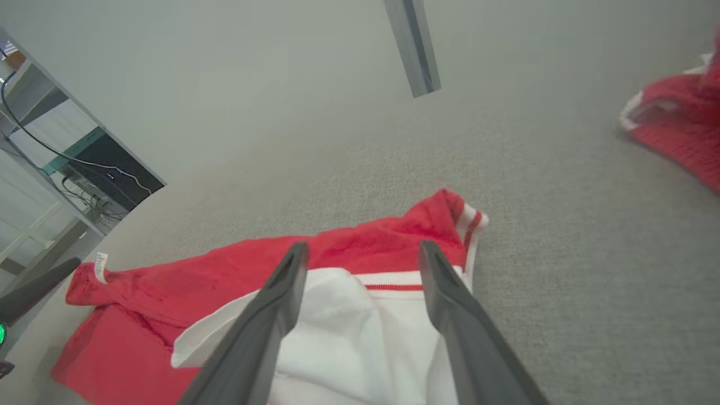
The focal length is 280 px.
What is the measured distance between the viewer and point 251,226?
285mm

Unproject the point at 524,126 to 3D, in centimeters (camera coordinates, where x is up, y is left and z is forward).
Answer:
(7.9, -13.6, 22.6)

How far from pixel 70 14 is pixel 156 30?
0.249 metres

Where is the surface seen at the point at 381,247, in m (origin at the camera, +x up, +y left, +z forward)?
(-0.016, -0.014, 0.172)

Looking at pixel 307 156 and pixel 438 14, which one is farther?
pixel 438 14

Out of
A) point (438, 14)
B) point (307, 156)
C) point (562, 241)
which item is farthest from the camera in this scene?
point (438, 14)

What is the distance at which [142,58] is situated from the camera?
2.321 feet

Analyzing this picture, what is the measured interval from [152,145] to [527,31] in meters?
1.101

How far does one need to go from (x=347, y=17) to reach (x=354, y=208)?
52.5cm

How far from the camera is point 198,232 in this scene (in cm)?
33.9

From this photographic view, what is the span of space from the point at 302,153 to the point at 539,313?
0.320 metres

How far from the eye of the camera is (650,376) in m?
0.102

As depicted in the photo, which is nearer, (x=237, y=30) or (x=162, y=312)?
(x=162, y=312)

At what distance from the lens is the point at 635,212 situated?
142 mm

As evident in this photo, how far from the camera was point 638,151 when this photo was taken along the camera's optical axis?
16.6cm

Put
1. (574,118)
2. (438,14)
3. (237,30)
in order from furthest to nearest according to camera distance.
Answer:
(237,30), (438,14), (574,118)

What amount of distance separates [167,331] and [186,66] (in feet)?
2.450

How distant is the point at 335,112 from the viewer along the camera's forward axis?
0.714 metres

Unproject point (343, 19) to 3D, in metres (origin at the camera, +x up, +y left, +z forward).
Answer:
(0.419, 0.032, 0.569)

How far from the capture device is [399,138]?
0.965ft

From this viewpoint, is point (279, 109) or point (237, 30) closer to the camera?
point (237, 30)

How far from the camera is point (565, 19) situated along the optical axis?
0.493 meters

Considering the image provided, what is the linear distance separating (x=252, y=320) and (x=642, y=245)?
179 millimetres
